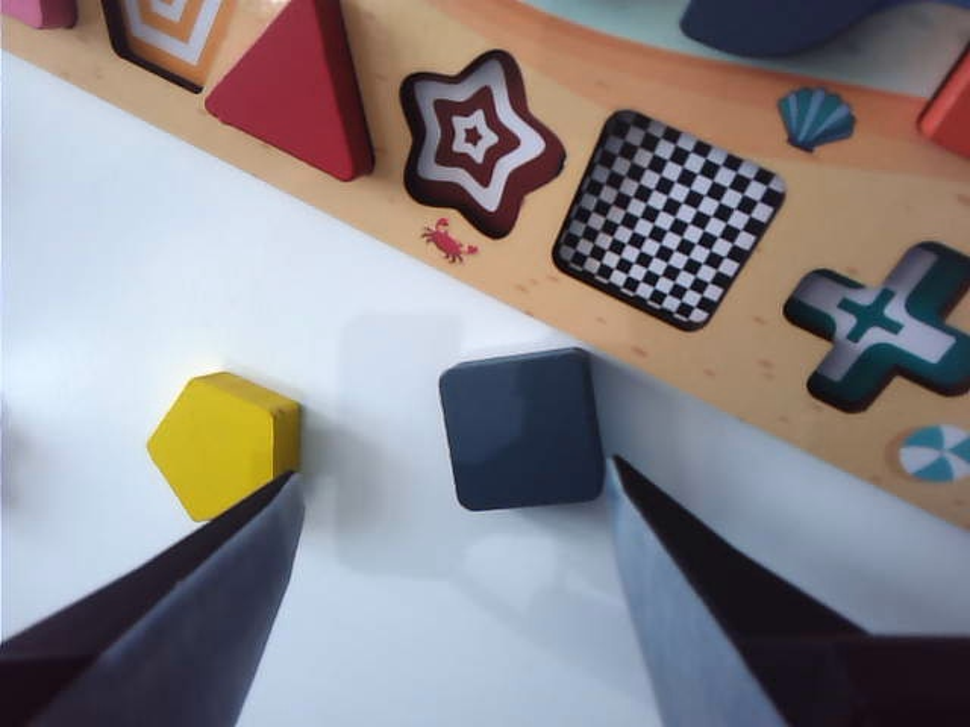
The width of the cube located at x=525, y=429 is 3 centimeters.
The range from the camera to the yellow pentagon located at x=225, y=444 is 16 centimeters.
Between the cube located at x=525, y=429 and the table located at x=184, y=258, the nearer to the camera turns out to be the cube.
